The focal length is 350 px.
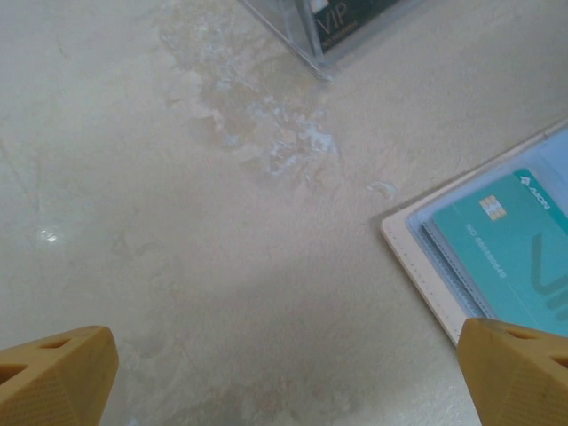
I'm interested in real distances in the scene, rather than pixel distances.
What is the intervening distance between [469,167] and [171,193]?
0.162m

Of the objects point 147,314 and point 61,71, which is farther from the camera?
point 61,71

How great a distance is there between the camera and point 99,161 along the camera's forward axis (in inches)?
8.12

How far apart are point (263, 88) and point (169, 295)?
13.0 cm

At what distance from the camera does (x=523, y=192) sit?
16.5cm

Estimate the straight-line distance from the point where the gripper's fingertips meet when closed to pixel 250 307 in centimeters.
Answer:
7.9

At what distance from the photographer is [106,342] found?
0.091m

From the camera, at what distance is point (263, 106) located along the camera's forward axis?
20.5 centimetres

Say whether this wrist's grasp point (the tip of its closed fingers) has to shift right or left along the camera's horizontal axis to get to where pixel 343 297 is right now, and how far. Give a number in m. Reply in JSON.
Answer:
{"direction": "right", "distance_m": 0.030}

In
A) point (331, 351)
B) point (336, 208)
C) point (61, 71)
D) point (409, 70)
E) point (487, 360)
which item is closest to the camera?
point (487, 360)

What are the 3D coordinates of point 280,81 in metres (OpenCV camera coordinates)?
(0.000, -0.079, 0.210)

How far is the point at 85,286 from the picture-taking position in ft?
0.601

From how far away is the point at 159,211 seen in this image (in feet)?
0.629

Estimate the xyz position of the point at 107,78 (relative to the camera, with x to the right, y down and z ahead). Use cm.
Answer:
(-11.3, -8.7, 22.5)

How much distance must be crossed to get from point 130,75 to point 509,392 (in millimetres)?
245

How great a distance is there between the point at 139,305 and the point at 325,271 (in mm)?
96

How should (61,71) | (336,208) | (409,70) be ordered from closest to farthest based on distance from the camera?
1. (336,208)
2. (409,70)
3. (61,71)

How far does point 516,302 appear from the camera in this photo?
0.151 m

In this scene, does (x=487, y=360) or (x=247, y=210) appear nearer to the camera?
(x=487, y=360)

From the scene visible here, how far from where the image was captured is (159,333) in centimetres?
17.1

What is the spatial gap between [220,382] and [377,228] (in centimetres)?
10.6

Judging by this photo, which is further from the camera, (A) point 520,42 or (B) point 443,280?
(A) point 520,42

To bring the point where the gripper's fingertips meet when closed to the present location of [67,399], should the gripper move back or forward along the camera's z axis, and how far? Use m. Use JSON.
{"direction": "back", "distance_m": 0.018}

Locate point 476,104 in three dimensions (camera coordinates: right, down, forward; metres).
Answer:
(0.109, -0.059, 0.191)

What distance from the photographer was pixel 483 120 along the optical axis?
7.39 inches

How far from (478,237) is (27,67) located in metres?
0.300

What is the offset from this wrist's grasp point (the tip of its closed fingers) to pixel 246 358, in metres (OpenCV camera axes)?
(-0.017, 0.036, 0.070)
